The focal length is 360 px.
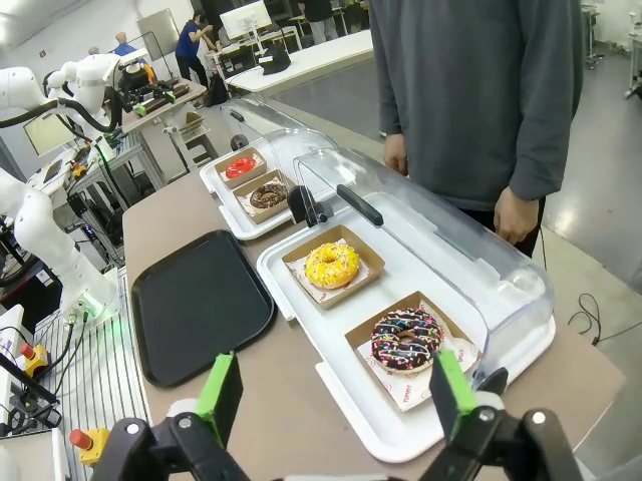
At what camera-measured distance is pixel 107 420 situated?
664 millimetres

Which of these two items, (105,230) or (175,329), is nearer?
(175,329)

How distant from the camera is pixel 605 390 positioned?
1.088ft

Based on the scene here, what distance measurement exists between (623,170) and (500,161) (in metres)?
1.990

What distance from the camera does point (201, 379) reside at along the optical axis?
1.704 ft

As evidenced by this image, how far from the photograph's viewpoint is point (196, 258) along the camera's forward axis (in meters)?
0.756

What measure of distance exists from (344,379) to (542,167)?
41.3cm

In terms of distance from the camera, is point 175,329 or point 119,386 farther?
point 119,386

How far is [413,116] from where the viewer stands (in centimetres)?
60.1

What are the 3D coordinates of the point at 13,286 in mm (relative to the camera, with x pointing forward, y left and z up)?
(1484, 1716, -213)

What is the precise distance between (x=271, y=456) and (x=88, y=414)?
58.9 centimetres

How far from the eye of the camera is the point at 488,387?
34.7 cm

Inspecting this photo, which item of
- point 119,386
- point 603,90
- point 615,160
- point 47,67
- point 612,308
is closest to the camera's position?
point 119,386

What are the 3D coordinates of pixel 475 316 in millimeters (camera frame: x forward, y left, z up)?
(471, -217, -96)

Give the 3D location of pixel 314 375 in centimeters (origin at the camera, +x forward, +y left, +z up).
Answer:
(48.1, 1.0, -17.6)

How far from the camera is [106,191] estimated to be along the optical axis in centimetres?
198.0

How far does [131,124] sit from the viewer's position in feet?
6.148

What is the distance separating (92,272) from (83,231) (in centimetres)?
136.3

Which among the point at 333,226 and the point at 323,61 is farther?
the point at 323,61

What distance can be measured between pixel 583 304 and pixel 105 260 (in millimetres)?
2644

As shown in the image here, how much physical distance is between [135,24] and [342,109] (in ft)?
11.523

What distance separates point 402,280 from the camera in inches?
22.19

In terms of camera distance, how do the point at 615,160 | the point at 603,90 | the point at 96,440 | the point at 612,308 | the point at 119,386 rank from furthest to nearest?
the point at 603,90, the point at 615,160, the point at 612,308, the point at 119,386, the point at 96,440
